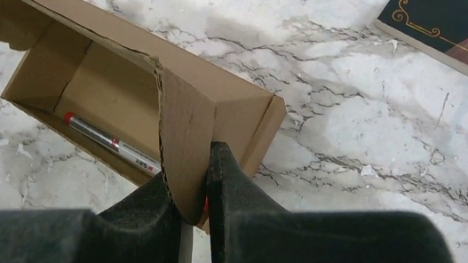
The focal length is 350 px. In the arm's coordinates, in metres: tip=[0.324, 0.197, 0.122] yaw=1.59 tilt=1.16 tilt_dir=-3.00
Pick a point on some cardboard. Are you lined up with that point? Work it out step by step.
Cardboard: at (91, 65)
Where the gripper would land if lowered straight down: (246, 167)
Error right in the picture ≈ -0.120 m
Error up in the picture ≈ 0.084 m
Picture right, in the arm's axes = (cos(yaw), sin(yaw)) = (cos(1.59), sin(1.59)) = (-0.019, 1.000)
Picture up, in the arm's axes = (-sin(yaw), cos(yaw)) = (-1.000, -0.019)
Move = error right × picture right + error up × picture up = -0.120 × (-0.019, 1.000) + 0.084 × (-1.000, -0.019) = (-0.082, -0.122) m
New position = tip + move = (0.324, 0.197) + (-0.082, -0.122) = (0.242, 0.075) m
Length of the move = √((-0.082)² + (-0.122)²) = 0.147 m
Lined up (within 0.02 m)? 0.147 ≥ 0.02, so no
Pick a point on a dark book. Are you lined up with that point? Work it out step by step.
Dark book: at (445, 7)
Where the gripper would land if lowered straight down: (246, 167)
Error right in the picture ≈ 0.140 m
Error up in the picture ≈ 0.100 m
Picture right, in the arm's axes = (cos(yaw), sin(yaw)) = (cos(1.59), sin(1.59)) = (-0.019, 1.000)
Picture up, in the arm's axes = (-sin(yaw), cos(yaw)) = (-1.000, -0.019)
Move = error right × picture right + error up × picture up = 0.140 × (-0.019, 1.000) + 0.100 × (-1.000, -0.019) = (-0.103, 0.138) m
New position = tip + move = (0.324, 0.197) + (-0.103, 0.138) = (0.221, 0.335) m
Length of the move = √((-0.103)² + 0.138²) = 0.172 m
Lined up (within 0.02 m)? 0.172 ≥ 0.02, so no
